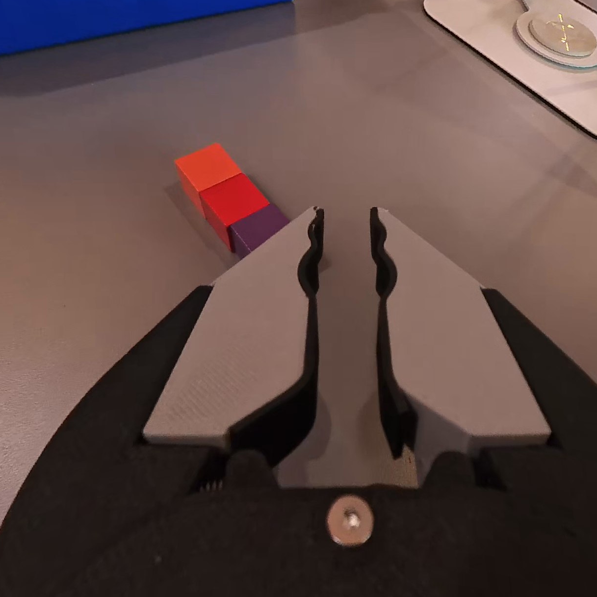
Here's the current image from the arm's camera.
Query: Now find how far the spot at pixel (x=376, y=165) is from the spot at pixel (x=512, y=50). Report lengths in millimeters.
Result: It's about 195mm.
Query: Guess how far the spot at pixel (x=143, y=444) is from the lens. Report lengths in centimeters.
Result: Looks like 7.0cm.
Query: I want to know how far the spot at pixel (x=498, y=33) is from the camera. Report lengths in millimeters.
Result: Looks like 307mm.
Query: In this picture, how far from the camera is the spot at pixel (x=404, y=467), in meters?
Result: Somewhere near 0.174m.
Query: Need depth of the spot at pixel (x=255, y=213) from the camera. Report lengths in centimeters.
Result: 19.4cm from the camera.
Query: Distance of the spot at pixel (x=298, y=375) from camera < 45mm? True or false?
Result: False.
